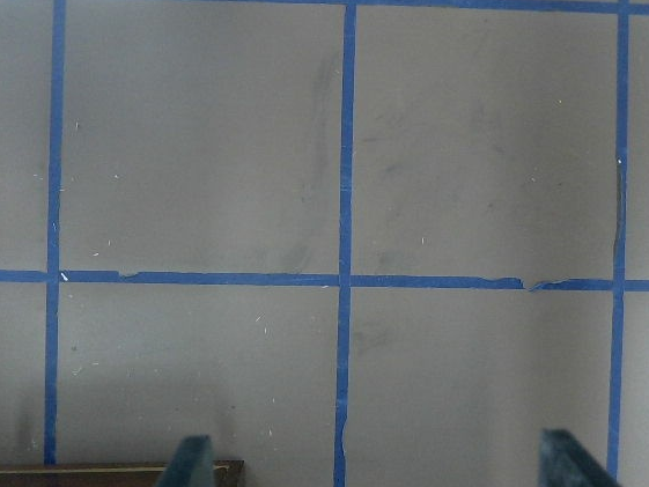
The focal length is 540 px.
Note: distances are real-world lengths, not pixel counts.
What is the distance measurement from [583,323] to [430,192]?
17.5 cm

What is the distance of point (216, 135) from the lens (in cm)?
45.2

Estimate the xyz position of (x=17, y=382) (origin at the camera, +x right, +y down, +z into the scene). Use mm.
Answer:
(-256, 116, 449)

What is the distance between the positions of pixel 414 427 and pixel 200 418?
182 mm

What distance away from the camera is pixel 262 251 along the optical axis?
0.454 m

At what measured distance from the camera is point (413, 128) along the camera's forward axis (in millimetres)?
456

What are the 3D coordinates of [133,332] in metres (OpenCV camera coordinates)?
(-0.160, 0.075, 0.452)

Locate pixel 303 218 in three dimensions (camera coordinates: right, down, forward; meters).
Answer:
(-0.018, -0.021, 0.455)

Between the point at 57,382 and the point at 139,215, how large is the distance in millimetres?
156

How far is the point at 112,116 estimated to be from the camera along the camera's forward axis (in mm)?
450

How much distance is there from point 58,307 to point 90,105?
170 mm

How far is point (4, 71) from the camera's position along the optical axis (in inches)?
17.63

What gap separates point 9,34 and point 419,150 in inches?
13.95

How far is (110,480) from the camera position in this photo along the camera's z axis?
1.399 feet

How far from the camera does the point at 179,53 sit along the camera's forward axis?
45.1cm

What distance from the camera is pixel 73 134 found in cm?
45.0

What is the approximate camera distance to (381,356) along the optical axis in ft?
1.499

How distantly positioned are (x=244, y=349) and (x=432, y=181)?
0.702 ft
